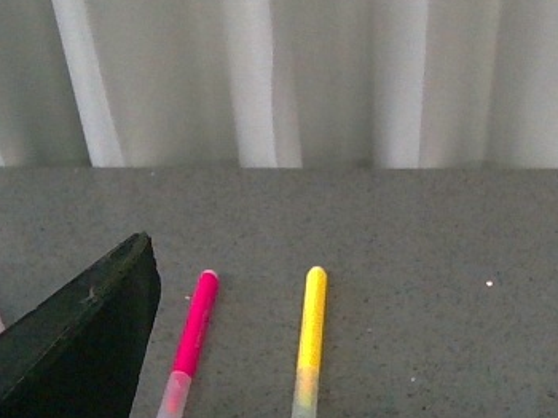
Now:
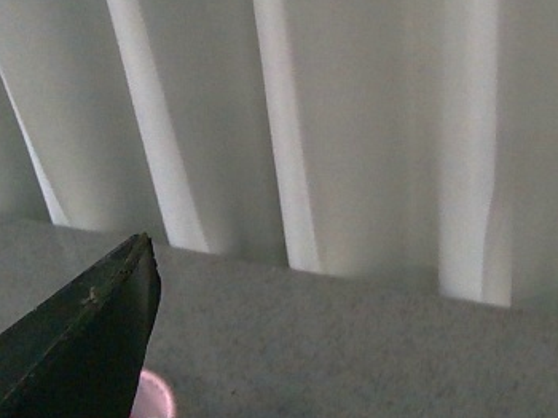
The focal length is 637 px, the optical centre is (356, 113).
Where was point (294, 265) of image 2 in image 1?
[96, 163]
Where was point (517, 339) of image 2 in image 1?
[308, 188]
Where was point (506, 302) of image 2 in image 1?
[298, 163]
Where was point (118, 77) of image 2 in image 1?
out of view
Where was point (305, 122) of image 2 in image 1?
[92, 6]
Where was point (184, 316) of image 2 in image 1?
out of view
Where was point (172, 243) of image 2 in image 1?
out of view
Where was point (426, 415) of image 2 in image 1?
[232, 251]
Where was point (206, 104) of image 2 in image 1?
out of view
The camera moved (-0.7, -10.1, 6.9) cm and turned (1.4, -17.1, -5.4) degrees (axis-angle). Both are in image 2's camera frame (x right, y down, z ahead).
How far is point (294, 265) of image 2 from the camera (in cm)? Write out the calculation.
Same point in image 1: (96, 163)
Lens distortion: small
Corrected for the turn = (96, 163) rotated by (-1.4, 17.1, 5.4) degrees = (295, 160)
Shift in y = 160 - 265 = -105 px
Pixels from centre = 160 - 113 = 47 px
Depth = (focal length * move down - pixels from centre * move ahead) / shift = (637 * (-10.1) - 47 * 6.9) / (-105) = (-6433.7 - 324.3) / (-105) = -6758 / (-105) = 64.4 cm
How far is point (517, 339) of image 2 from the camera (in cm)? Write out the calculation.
Same point in image 1: (308, 188)
Lens distortion: small
Corrected for the turn = (308, 188) rotated by (-1.4, 17.1, 5.4) degrees = (493, 210)
Shift in y = 210 - 339 = -129 px
Pixels from centre = 210 - 113 = 97 px
Depth = (focal length * move down - pixels from centre * move ahead) / shift = (637 * (-10.1) - 97 * 6.9) / (-129) = (-6433.7 - 669.3) / (-129) = -7103 / (-129) = 55.1 cm
